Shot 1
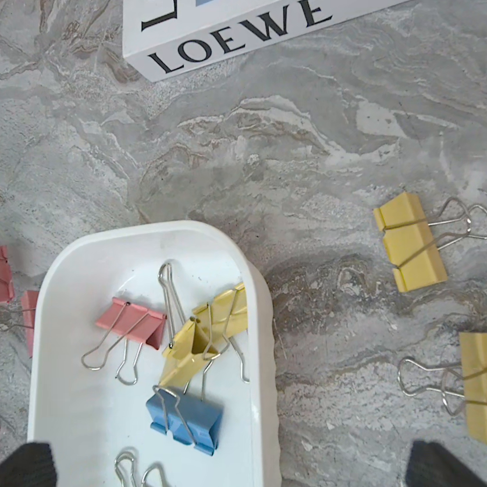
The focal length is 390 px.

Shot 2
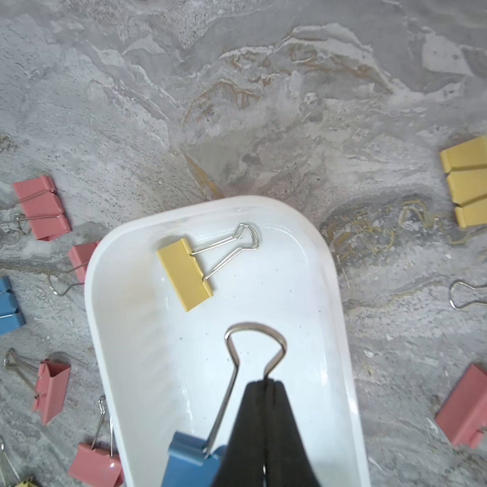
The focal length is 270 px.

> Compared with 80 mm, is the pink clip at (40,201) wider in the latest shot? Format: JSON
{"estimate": false}
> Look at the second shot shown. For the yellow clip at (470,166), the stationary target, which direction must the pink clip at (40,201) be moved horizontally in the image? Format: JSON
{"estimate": "right"}
